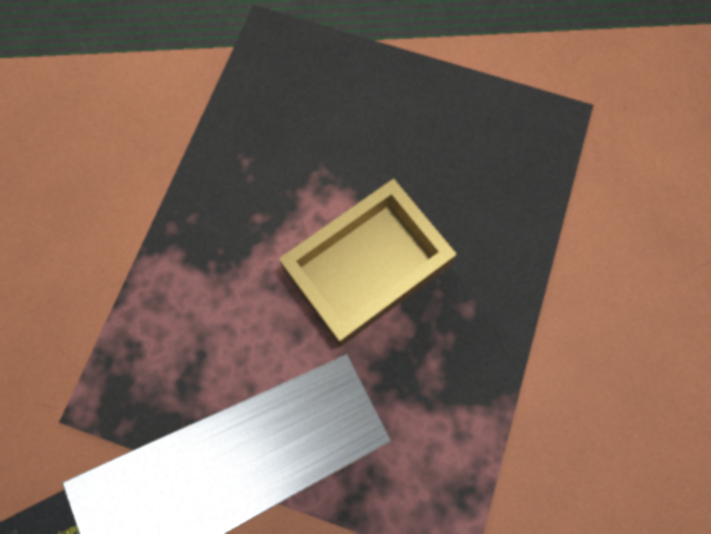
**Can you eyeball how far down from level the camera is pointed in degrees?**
around 74°

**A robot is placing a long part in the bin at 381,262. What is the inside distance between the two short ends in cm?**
around 6.3 centimeters

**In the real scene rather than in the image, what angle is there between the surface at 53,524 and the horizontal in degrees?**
around 0°

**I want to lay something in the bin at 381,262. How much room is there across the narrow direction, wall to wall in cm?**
around 4.1 centimeters

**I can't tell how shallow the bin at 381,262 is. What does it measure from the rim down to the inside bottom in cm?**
around 1.6 centimeters

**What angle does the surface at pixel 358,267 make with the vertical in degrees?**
around 90°

